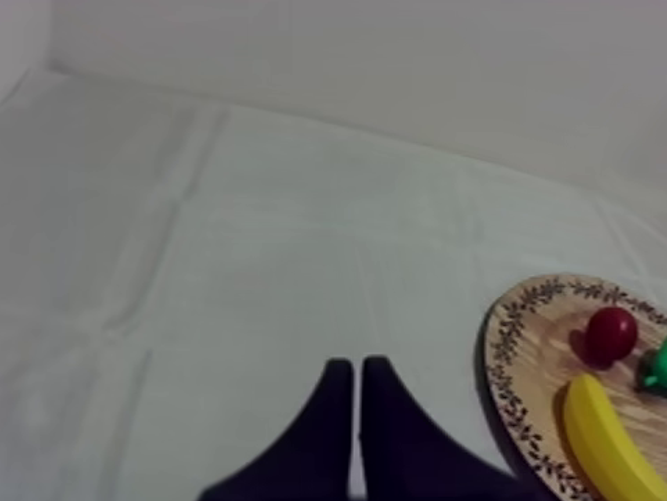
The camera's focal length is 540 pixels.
pixel x=198, y=176 further from lens than the small red fruit at x=609, y=333
(Y/N)
Y.

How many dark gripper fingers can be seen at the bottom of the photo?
Two dark gripper fingers can be seen.

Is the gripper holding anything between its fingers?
No, there is nothing between the gripper's fingers.

What is the distance between the camera and the spot at x=434, y=57? Use mm.
Around 639 mm.

Is it the case that pixel x=146, y=240 is closer to the camera than pixel x=538, y=236? (Y/N)
Y.

Report the depth value at the banana at x=608, y=443. Use mm.
Around 309 mm.

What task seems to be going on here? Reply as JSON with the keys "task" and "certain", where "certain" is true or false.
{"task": "picking up or placing fruit-like items on a round plate or board", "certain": false}

